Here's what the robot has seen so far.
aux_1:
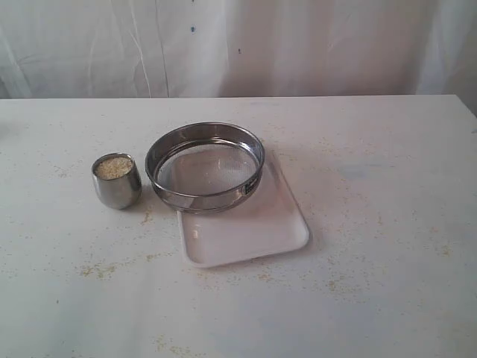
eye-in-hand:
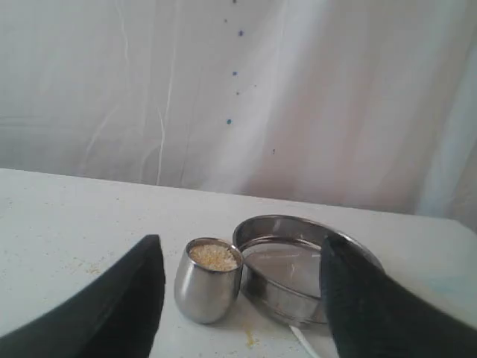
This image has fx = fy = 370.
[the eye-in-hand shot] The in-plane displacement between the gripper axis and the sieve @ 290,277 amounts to 7.5 cm right and 26.7 cm down.
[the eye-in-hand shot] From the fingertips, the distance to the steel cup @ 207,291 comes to 28.3 cm.
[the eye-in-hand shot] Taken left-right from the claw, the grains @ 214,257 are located 2.8 cm left.
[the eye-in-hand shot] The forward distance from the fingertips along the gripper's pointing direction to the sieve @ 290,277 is 33.6 cm.
